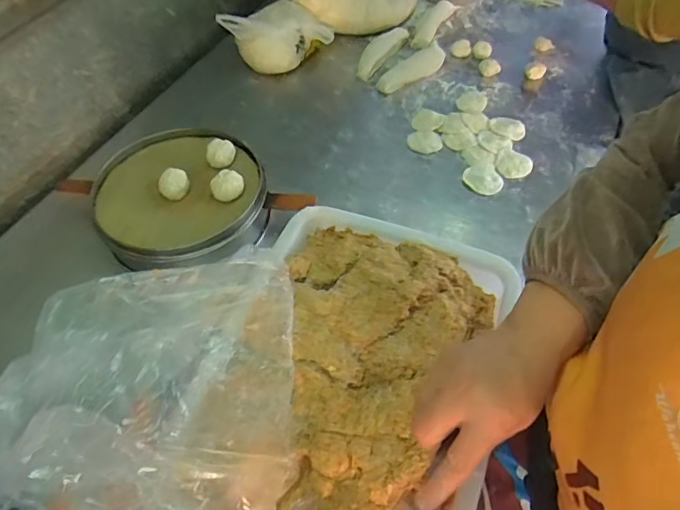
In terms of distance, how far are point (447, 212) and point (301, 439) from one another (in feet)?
1.41

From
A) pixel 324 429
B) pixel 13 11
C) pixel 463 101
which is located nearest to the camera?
pixel 324 429

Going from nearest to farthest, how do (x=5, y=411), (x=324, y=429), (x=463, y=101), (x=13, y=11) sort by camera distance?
(x=5, y=411) → (x=324, y=429) → (x=13, y=11) → (x=463, y=101)

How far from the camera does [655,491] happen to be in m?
0.22

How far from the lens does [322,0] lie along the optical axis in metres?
1.03

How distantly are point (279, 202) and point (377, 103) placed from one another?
33.5 cm

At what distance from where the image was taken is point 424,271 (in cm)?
54.4

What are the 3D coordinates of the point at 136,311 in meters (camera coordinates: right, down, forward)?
(-0.194, 0.054, 0.475)

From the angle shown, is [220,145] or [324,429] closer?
[324,429]

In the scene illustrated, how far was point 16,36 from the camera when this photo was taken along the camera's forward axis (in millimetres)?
715

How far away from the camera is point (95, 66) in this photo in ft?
2.77

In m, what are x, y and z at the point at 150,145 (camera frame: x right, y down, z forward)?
(-0.278, -0.161, 0.730)

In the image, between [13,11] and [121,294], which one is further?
[13,11]

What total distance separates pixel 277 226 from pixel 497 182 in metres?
0.35

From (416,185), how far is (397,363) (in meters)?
0.37

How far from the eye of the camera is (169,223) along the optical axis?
2.271 ft

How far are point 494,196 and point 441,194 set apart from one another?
8.2 cm

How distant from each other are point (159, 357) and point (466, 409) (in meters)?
0.27

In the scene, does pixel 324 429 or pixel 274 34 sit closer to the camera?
pixel 324 429

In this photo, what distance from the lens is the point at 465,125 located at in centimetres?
84.7

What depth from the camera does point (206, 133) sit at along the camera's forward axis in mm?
754

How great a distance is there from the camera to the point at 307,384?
48.1 cm

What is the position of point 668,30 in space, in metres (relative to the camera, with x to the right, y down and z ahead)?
(0.459, -0.315, 0.661)
